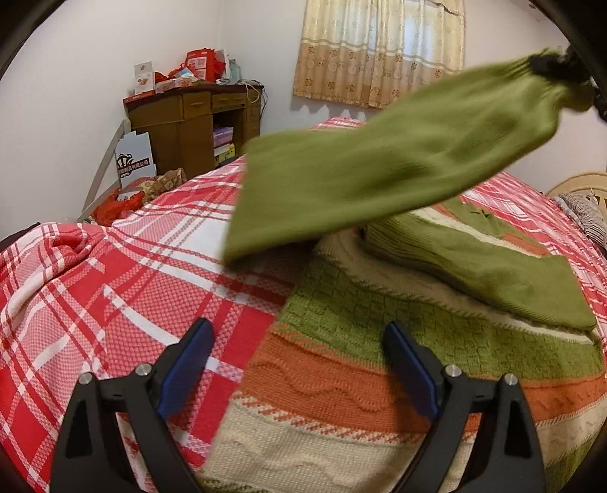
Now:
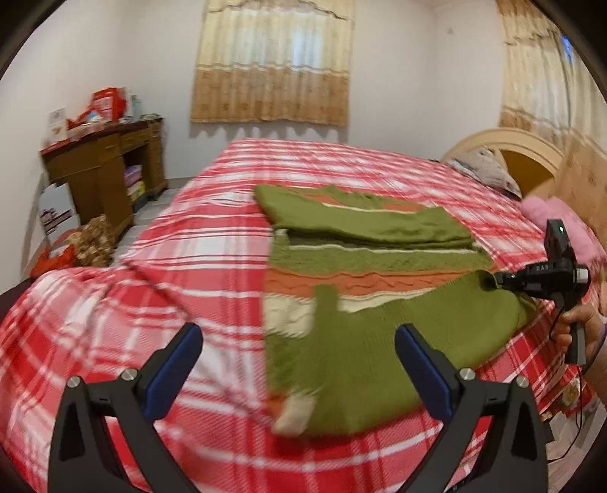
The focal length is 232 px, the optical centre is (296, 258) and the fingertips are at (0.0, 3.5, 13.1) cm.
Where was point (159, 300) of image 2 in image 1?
[102, 308]
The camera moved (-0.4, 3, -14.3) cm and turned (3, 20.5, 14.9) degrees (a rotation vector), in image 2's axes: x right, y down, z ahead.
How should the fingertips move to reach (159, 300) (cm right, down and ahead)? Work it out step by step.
In image 1: (102, 308)
Lens distortion: too large to triangulate
Depth ≈ 19.8 cm
Right of the camera ≈ -13.4 cm
Down from the camera ≈ 4.2 cm
From the fingertips = (right, down, depth) - fingertips = (-13.4, 4.2, 19.8) - (0.0, 3.5, 13.1) = (-13.4, 0.7, 6.7) cm
Would the fingertips close on that exact spot? no
